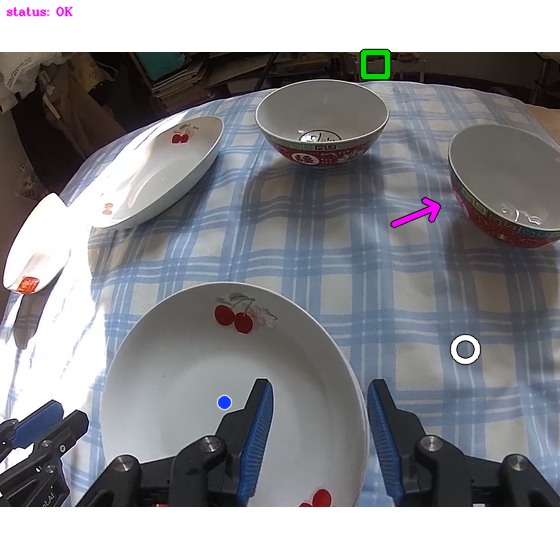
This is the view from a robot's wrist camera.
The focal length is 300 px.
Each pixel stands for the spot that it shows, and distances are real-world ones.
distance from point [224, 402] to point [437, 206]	8.4 in
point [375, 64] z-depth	24.9 in
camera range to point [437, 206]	8.1 in
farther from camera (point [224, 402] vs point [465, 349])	point [224, 402]
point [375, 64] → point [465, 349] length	31.9 in
